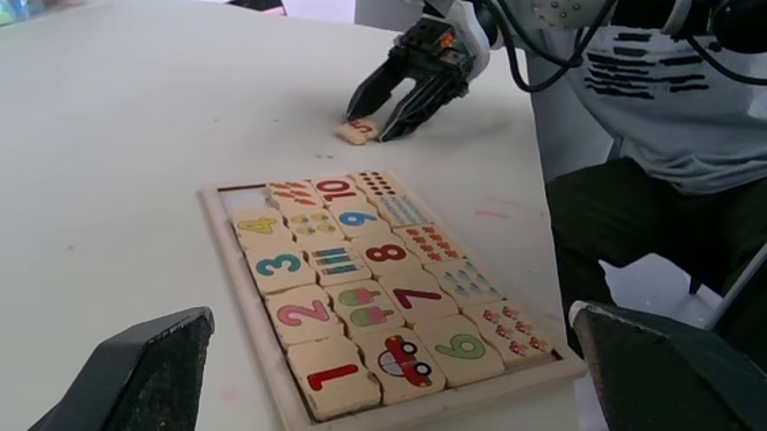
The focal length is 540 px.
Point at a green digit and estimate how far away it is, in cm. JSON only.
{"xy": [467, 348], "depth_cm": 22.5}
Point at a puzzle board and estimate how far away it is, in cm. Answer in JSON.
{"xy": [385, 328], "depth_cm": 23.1}
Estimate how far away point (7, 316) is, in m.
0.22
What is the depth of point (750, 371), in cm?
6.8
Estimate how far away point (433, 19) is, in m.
0.41
